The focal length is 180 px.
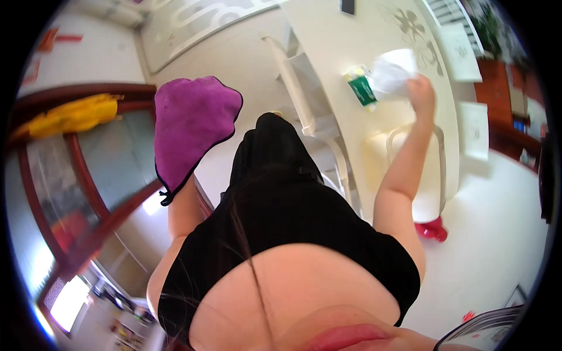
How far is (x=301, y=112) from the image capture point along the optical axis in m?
0.488

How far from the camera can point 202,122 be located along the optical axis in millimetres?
305

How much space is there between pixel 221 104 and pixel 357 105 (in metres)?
0.513

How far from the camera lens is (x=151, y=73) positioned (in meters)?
1.150

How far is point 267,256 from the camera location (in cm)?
19.4

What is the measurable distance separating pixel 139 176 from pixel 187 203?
3.557 feet

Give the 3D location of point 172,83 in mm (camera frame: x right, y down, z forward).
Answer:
(-196, -181, 254)

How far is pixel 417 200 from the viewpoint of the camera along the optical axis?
0.514 meters

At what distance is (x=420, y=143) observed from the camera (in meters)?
0.294

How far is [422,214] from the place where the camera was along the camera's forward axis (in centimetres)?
50.8

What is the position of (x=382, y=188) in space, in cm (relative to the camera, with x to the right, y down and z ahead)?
(25.6, 2.0, 38.8)

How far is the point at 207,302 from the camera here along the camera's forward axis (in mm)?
143

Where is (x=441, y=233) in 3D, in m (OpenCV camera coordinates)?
(0.806, 0.261, 0.571)

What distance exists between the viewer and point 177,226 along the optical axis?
325mm
